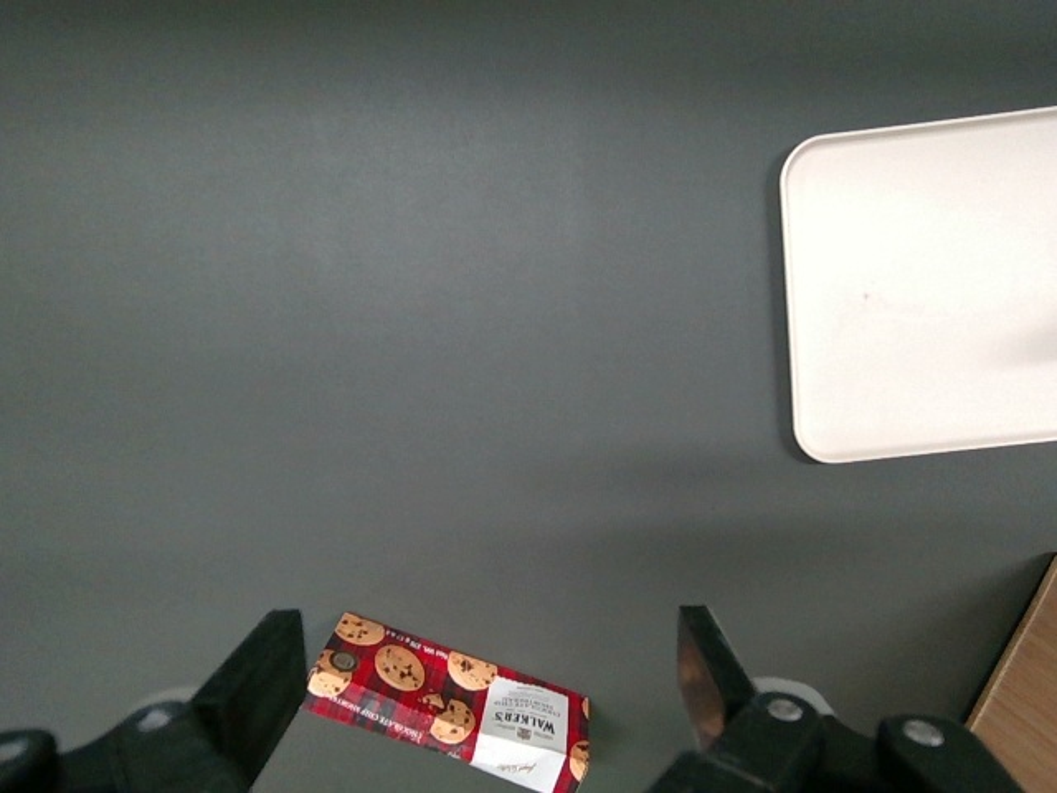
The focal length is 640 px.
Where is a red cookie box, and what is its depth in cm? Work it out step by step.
Location: (446, 702)
Edge pixels: (318, 658), (589, 753)
Apparent span = √((589 - 318)² + (753 - 658)²) = 287 px
True span ≈ 23.6 cm
Distance from the camera = focal length · true span / apparent span = 640 · 23.6 / 287 = 52.6 cm
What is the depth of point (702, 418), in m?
0.553
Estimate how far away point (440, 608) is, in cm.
58.9
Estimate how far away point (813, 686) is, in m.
0.587
